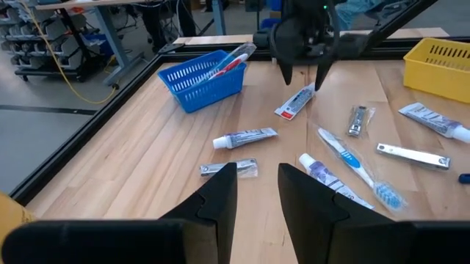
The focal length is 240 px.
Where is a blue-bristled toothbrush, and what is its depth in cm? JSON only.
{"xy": [387, 195], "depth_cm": 27.6}
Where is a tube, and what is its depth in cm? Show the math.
Position in the image: (232, 140)
Edge pixels: (214, 145), (272, 129)
Apparent span = √((272 - 214)² + (145 - 129)²) = 60 px
Actual span ≈ 9.6 cm
Distance = focal length · actual span / apparent span = 240 · 9.6 / 60 = 38.4 cm
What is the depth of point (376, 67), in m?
0.505
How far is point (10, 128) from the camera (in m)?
2.027
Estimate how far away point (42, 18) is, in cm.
212.6
